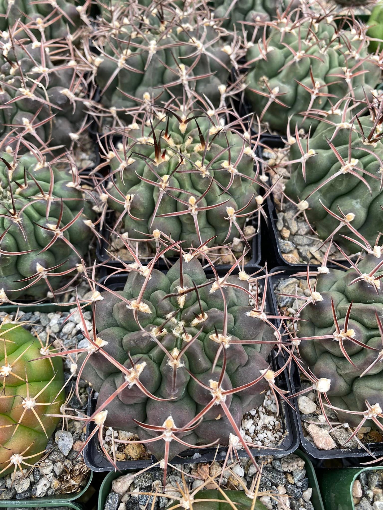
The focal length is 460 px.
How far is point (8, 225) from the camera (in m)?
0.200
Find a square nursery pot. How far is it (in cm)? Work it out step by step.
Position in the image: (188, 455)
Edges: (88, 415), (296, 424)
Size in the image = √((296 - 88)² + (424 - 415)²) = 208 px
Physical size ≈ 8.4 cm
Depth = focal length · physical size / size in the image = 460 · 8.4 / 208 = 18.6 cm
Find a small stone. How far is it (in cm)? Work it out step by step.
Position in the image: (343, 438)
Edges: (331, 430), (358, 446)
Size in the image = √((358 - 331)² + (446 - 430)²) = 31 px
Physical size ≈ 1.3 cm
Depth = focal length · physical size / size in the image = 460 · 1.3 / 31 = 19.3 cm
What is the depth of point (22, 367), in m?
0.195
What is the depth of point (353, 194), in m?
0.212
